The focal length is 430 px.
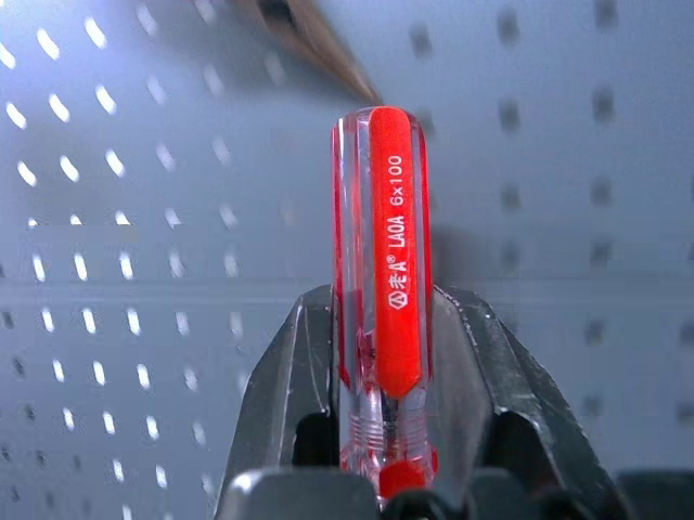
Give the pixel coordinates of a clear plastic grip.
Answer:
[381, 293]

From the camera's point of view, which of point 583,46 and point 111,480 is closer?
point 583,46

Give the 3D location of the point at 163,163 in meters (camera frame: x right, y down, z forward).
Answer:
(-0.060, -0.033, 0.140)

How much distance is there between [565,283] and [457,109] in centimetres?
6.0

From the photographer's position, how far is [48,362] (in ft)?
0.529

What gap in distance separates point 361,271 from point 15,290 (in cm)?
14.7

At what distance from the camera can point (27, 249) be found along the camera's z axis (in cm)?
15.6

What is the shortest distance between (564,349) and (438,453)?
68mm

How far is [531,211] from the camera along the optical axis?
0.125m

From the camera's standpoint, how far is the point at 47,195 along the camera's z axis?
0.493ft

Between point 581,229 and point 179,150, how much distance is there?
126 mm

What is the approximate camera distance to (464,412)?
0.071 meters

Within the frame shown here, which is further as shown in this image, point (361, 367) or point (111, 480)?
point (111, 480)

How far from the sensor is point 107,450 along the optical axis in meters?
0.161

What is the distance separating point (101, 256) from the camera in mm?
150

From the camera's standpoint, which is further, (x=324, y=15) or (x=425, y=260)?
(x=324, y=15)

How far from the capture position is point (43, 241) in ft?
0.504

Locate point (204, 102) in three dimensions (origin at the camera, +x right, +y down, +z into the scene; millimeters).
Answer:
(-45, -51, 134)
